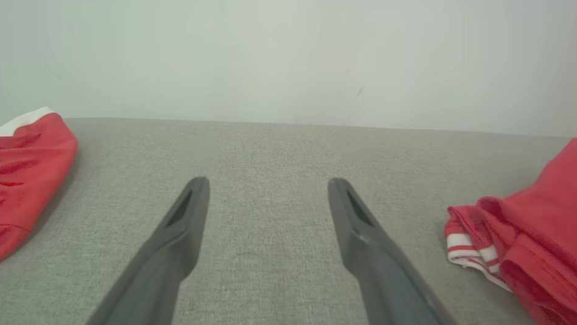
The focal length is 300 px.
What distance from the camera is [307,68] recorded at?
1.809 feet

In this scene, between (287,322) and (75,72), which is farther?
(75,72)

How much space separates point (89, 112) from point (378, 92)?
22.34 inches

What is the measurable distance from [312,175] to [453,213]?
0.391 feet

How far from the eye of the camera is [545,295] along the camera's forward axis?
0.172 metres

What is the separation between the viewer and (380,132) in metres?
0.407

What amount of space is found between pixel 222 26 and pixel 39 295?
0.458 m

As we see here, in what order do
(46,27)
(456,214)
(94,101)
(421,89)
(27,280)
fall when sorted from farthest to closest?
(421,89)
(94,101)
(46,27)
(456,214)
(27,280)

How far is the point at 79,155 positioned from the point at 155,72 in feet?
0.921

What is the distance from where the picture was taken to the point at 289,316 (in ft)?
0.573

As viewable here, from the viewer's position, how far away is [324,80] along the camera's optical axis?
1.861ft

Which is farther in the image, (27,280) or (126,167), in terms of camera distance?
(126,167)

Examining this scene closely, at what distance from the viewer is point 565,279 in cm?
17.1

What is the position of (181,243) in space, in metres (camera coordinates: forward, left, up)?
(0.077, 0.029, -0.022)

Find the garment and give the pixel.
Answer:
(571, 238)

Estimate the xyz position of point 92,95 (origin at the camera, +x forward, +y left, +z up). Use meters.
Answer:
(0.524, 0.374, 0.128)

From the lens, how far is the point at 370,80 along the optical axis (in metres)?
0.579

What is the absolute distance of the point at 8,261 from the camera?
0.180 m
